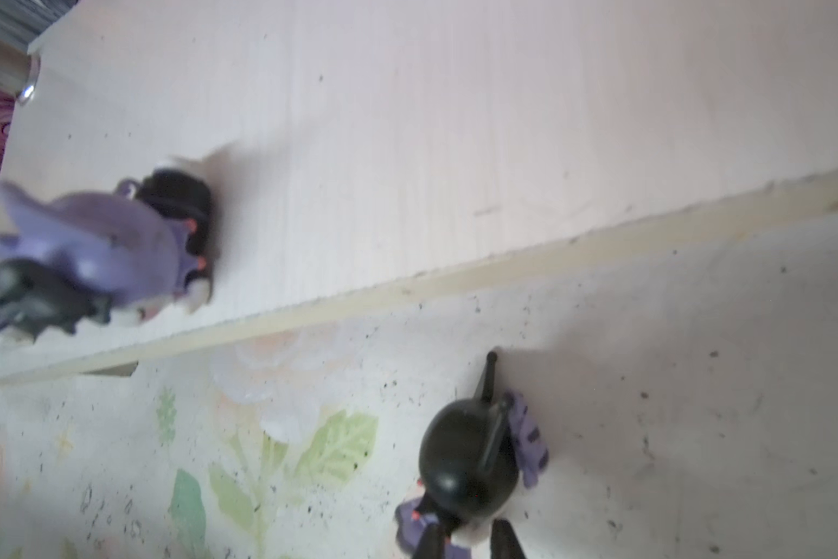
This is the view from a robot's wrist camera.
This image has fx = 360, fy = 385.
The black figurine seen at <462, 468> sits 1.8cm from the gripper's fingertips.
